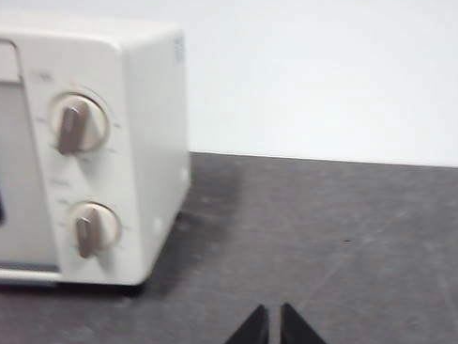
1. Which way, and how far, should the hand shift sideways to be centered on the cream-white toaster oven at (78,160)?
Left by 0.130 metres.
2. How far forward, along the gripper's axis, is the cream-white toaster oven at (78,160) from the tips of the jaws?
Approximately 0.175 metres.
